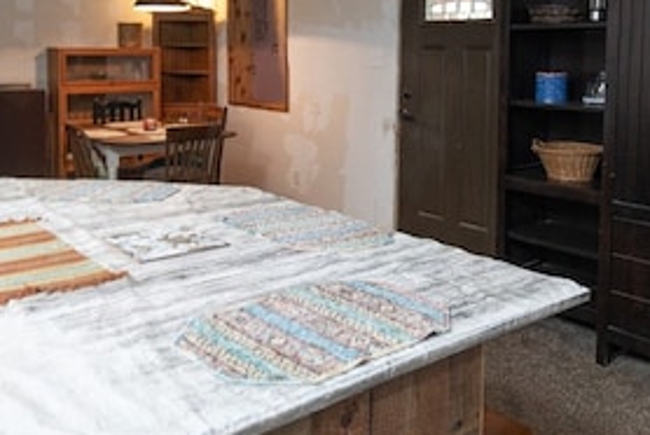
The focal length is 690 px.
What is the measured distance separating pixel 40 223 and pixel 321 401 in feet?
3.23

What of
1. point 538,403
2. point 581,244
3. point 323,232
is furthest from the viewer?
point 581,244

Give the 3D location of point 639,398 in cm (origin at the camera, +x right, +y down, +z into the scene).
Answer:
(115, 64, 273)

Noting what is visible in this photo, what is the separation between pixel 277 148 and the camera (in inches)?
210

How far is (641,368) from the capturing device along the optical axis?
2.96m

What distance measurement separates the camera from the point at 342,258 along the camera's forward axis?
4.55 feet

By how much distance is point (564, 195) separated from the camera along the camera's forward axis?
123 inches

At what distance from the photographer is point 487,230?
395 centimetres

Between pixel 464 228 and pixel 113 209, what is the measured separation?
8.76 feet

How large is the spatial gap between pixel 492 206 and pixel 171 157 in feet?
5.81

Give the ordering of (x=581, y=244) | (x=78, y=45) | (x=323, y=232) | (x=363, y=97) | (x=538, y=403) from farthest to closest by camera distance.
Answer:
(x=78, y=45) → (x=363, y=97) → (x=581, y=244) → (x=538, y=403) → (x=323, y=232)

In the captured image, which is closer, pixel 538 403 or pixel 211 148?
pixel 538 403

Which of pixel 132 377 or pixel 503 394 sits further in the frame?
pixel 503 394

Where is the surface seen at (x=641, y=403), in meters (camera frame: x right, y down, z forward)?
(1.14, 0.65, 2.70)

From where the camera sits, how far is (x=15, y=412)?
821 millimetres

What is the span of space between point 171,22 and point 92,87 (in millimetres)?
965

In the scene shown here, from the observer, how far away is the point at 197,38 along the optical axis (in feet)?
19.0

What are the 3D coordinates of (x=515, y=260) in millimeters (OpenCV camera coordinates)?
(918, 189, 3478)

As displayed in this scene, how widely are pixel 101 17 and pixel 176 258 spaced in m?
4.69

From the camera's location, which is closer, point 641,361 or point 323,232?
point 323,232

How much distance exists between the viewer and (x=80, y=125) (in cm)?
511

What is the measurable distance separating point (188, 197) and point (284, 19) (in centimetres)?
350

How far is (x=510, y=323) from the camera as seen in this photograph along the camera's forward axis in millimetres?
1125
